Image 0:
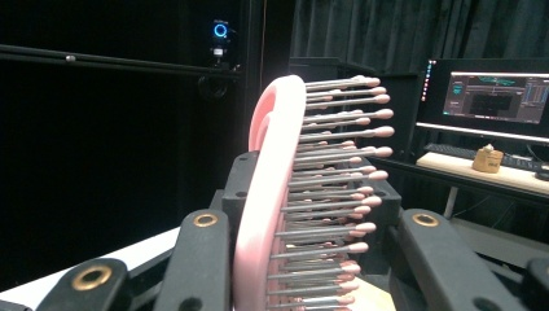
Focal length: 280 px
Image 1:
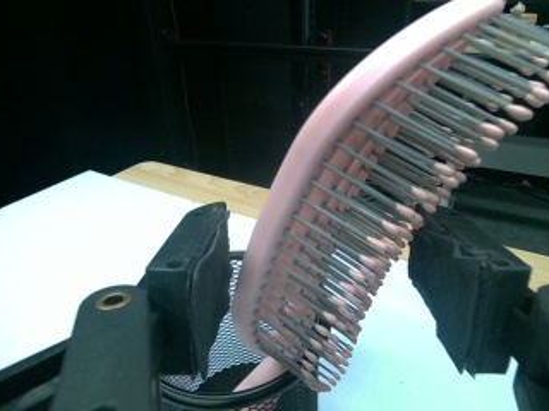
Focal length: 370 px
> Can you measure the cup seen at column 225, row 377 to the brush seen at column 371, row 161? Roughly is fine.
21 centimeters
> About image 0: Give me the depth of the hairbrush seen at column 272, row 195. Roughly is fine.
7 centimeters
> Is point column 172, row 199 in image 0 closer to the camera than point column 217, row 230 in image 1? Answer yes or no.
No
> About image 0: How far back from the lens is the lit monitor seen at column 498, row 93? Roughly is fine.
126 centimeters
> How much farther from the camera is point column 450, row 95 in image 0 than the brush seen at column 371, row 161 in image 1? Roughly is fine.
130 centimeters
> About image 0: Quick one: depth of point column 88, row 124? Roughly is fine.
103 centimeters
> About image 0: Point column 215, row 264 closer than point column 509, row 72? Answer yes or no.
Yes
